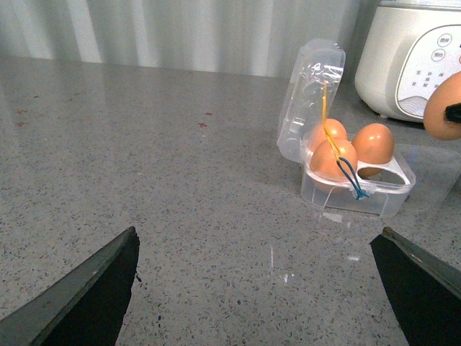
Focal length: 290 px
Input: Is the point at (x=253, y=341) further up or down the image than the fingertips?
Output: down
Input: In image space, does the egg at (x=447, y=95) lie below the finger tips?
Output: no
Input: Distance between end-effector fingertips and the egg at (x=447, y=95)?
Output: 23.3cm
